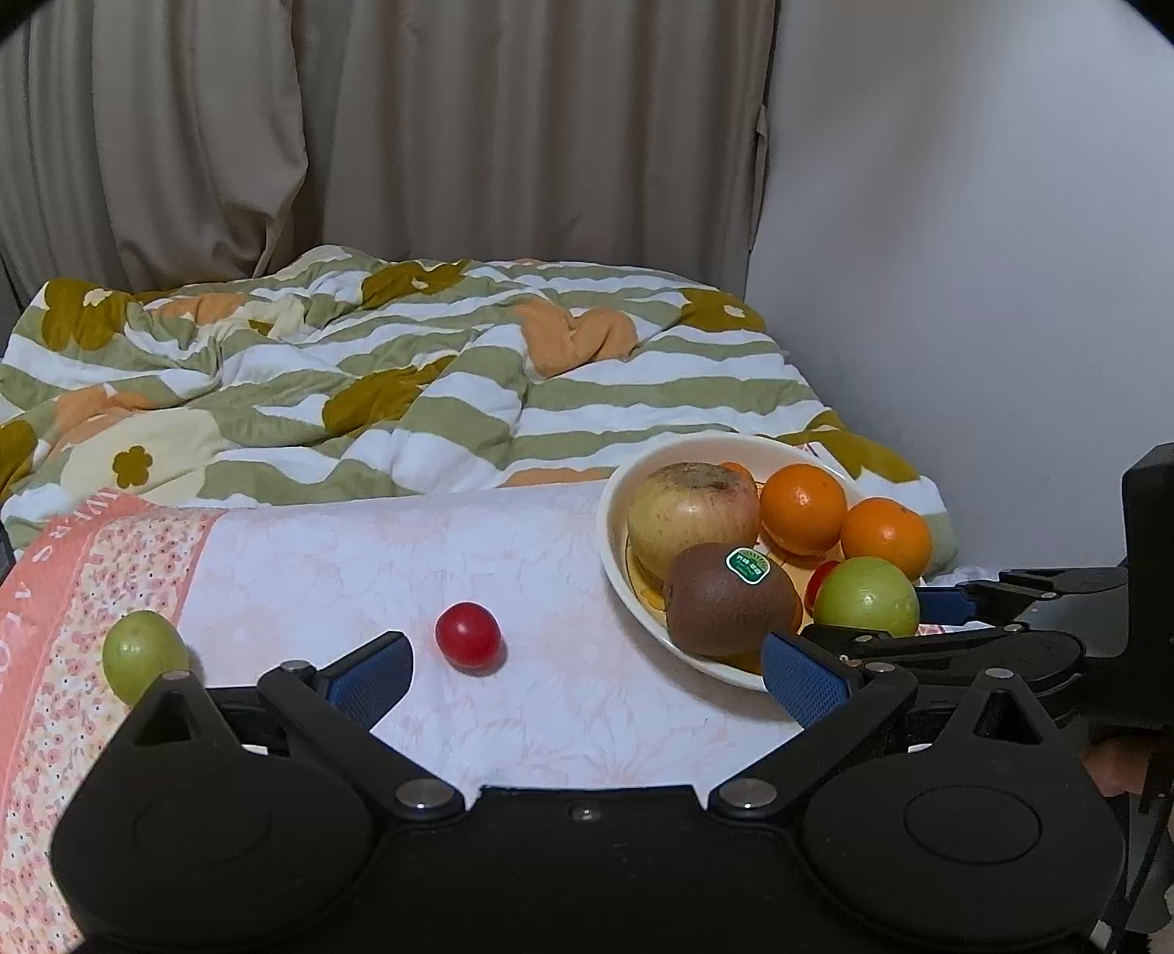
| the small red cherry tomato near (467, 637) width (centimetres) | 3.5 |
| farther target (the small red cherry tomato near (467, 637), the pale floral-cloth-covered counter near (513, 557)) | pale floral-cloth-covered counter |
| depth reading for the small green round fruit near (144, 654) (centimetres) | 19.3 |
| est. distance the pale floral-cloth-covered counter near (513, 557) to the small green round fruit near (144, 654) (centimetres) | 21.4 |
